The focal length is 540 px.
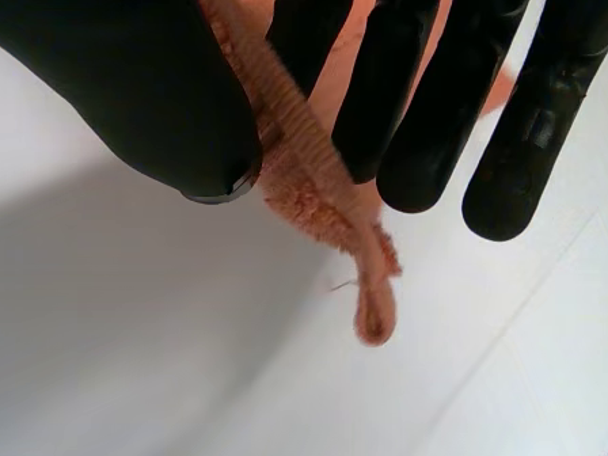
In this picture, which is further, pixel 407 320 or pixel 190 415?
pixel 407 320

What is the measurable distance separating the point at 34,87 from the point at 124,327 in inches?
4.06

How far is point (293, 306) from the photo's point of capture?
0.256 m

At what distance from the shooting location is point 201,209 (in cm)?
24.3

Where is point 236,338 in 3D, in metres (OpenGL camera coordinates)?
(-0.029, -0.048, -0.236)

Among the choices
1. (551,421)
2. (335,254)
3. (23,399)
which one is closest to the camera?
(23,399)

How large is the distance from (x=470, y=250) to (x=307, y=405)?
15.5cm

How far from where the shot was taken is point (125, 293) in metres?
0.217

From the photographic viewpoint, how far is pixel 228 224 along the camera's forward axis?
0.820ft

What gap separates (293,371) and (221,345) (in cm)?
3.8

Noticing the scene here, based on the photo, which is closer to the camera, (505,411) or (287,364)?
(287,364)

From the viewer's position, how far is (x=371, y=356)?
0.273 meters

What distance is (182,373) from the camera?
0.723 ft

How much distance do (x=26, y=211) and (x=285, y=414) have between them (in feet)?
0.446

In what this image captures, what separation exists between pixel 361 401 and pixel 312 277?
2.57 inches

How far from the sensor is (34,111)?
0.217 m

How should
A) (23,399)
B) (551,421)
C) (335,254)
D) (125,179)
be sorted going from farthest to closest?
1. (551,421)
2. (335,254)
3. (125,179)
4. (23,399)

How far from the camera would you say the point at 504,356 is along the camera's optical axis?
1.081 ft

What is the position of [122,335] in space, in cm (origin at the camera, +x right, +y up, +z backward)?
(-7.0, -4.2, -21.2)

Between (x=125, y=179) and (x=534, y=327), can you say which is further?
(x=534, y=327)

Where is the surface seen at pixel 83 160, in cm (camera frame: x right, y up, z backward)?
(-9.0, 2.7, -22.2)

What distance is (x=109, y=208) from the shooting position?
0.222 m

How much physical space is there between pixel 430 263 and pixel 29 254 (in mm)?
210
